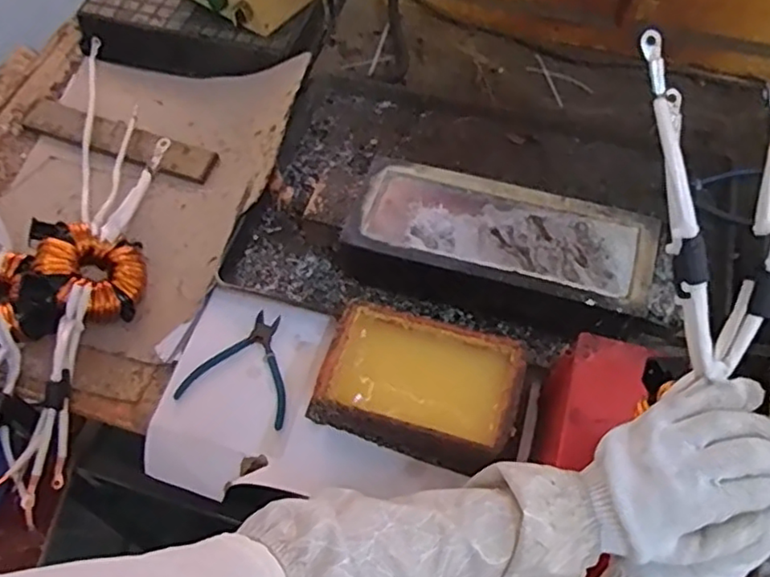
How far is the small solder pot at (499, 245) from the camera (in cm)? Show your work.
Edge pixels: (345, 219), (653, 291)
Physical size parallel to the image plane: about 37.3 cm
Apparent size = sqrt((653 - 345)^2 + (291 - 219)^2) = 316 px
Focal length: about 640 px
Distance from the camera = focal length * physical size / apparent size = 640 * 37.3 / 316 = 75.5 cm
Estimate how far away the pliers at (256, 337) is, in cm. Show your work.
Edge pixels: (278, 316), (278, 431)
Physical size parallel to the image plane: about 13.3 cm
Apparent size = 431 - 316 = 115 px
Distance from the camera = focal length * physical size / apparent size = 640 * 13.3 / 115 = 74.0 cm
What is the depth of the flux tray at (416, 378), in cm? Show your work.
Edge pixels: (323, 360), (518, 417)
Physical size parallel to the image plane: about 21.8 cm
Apparent size = sqrt((518 - 323)^2 + (417 - 360)^2) = 203 px
Distance from the camera = focal length * physical size / apparent size = 640 * 21.8 / 203 = 68.7 cm
